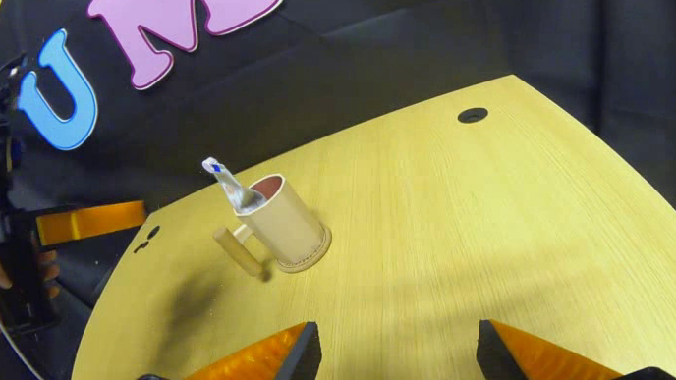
[request] How far from the camera would you say the cup located at (285, 223) is? A rough figure will do.
[reply] Around 37 cm.
[request] Quick one: point (406, 29) nearer the lens than the toothpaste tube located at (230, 186)?
[reply] No.
[request] I'd like the distance from the camera to point (437, 279). A rough figure will do.
[reply] Around 28 cm.
